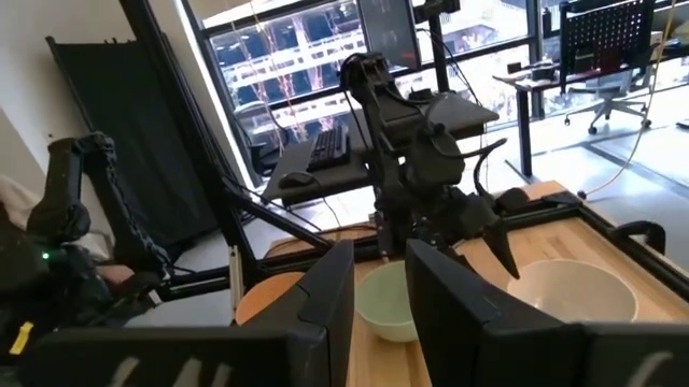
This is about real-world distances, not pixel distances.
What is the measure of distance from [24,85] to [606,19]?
12.079 ft

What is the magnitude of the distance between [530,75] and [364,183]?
1884mm

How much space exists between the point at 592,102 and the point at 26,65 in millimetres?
4795

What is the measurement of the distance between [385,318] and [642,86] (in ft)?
12.629

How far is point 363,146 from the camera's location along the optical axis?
1130 millimetres

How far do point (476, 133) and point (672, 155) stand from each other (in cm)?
243.6

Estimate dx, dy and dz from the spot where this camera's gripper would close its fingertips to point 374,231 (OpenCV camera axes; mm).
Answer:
(47, 76, 767)

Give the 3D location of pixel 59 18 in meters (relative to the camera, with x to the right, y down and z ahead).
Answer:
(-2.294, -1.379, 2.726)

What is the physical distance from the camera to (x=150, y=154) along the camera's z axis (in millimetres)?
2961

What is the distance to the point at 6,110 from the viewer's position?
7.263 ft

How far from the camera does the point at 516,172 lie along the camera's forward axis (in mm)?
2860

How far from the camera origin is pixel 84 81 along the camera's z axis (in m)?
2.695

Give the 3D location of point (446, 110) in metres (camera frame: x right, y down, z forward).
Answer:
(0.335, -0.296, 1.232)

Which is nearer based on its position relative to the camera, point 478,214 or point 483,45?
point 478,214

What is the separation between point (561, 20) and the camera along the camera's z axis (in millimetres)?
1950

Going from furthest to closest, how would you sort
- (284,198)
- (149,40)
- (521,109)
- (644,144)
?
(644,144), (521,109), (284,198), (149,40)

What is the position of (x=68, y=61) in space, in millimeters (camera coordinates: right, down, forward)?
(-2161, -1010, 2642)

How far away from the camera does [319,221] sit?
40.52 inches

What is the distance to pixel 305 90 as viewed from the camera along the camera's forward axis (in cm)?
369.3

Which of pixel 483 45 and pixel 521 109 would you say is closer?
pixel 521 109

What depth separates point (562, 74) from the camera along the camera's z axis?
208.4cm

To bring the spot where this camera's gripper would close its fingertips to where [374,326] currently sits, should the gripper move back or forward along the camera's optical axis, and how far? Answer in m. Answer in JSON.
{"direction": "forward", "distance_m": 0.407}

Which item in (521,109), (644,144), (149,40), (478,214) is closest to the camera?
(478,214)

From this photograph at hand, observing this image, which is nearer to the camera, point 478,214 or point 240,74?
point 478,214

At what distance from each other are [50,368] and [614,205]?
2.712 meters

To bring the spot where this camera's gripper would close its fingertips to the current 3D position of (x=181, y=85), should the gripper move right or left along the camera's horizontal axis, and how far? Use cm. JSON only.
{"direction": "left", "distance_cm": 31.8}

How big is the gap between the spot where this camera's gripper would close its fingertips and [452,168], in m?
0.356
